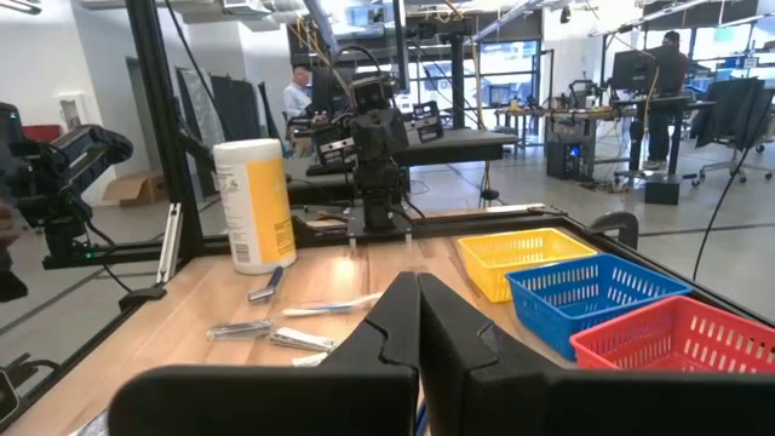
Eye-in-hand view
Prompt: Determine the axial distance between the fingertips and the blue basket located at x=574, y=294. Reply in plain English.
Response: That'd be 33.1 centimetres.

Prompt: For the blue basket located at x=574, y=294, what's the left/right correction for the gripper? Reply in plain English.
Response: 22.6 centimetres right, approximately.

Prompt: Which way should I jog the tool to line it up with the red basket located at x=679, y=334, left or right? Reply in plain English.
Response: Right, I think.

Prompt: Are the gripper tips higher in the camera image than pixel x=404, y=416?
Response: Yes.

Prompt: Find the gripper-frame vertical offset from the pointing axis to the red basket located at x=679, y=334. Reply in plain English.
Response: Shift 17.9 centimetres down.

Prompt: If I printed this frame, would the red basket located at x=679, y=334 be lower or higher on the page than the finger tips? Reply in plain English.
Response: The red basket located at x=679, y=334 is lower in the frame.

